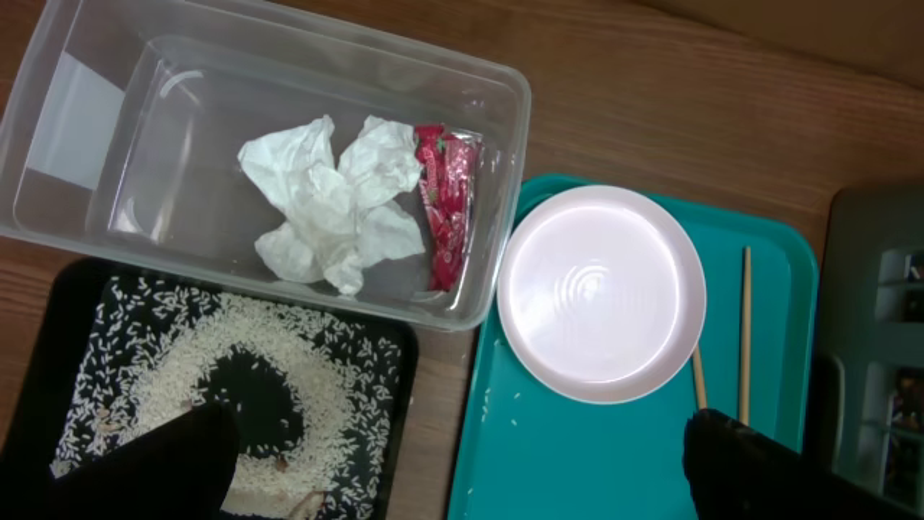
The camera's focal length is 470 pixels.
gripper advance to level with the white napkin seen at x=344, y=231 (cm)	26
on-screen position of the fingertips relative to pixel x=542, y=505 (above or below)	above
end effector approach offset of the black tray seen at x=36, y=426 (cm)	19
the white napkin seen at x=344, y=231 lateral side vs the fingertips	left
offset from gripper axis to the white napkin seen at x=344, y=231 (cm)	9 to the left, then 7 down
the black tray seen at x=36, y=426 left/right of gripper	left
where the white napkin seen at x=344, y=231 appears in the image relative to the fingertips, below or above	above
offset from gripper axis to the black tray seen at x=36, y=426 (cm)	32 to the left, then 19 down
